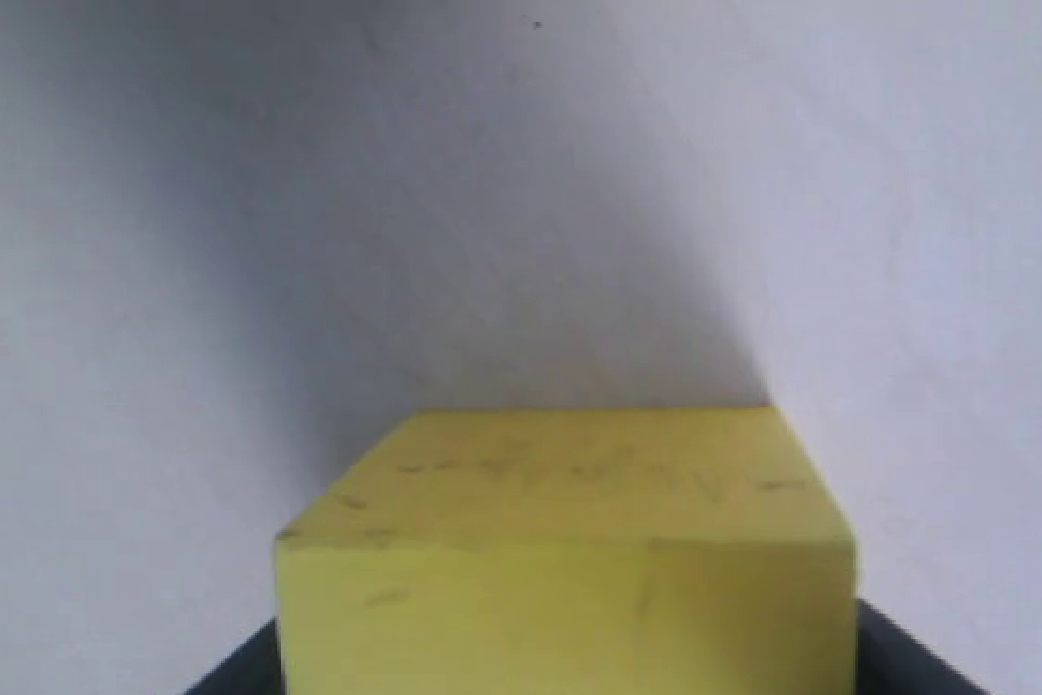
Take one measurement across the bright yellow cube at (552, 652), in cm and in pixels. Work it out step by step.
True size: about 6.0 cm
Edges: (282, 652), (855, 652)
Apparent size = 855 - 282 = 573 px
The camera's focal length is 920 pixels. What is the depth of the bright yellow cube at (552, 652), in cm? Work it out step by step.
Depth = focal length * true size / apparent size = 920 * 6.0 / 573 = 9.6 cm
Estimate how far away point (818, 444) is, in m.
0.150
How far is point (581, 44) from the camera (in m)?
0.140
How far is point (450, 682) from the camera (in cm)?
9.8
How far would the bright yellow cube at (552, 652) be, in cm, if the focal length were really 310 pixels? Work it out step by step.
Depth = focal length * true size / apparent size = 310 * 6.0 / 573 = 3.2 cm
